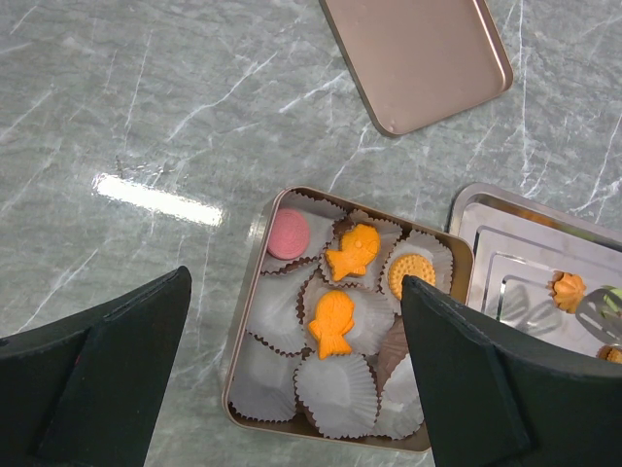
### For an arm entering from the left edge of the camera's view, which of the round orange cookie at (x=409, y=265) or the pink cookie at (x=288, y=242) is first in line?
The pink cookie.

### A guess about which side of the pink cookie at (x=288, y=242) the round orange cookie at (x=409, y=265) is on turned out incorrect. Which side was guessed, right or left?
Left.

